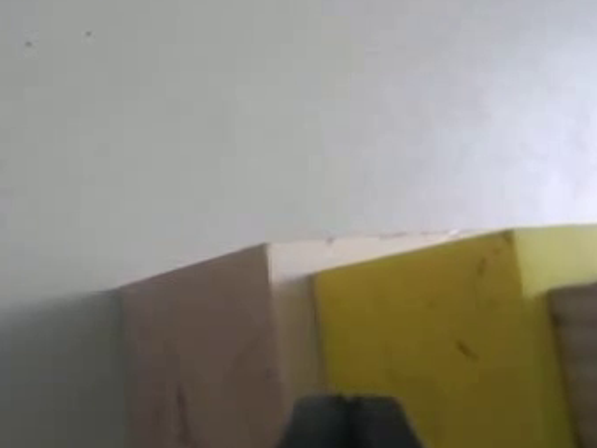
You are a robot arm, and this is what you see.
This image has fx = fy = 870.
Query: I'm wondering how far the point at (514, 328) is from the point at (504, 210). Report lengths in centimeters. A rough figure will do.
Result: 21
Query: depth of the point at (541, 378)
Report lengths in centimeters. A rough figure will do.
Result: 15
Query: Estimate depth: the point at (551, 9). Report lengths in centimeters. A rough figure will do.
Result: 40
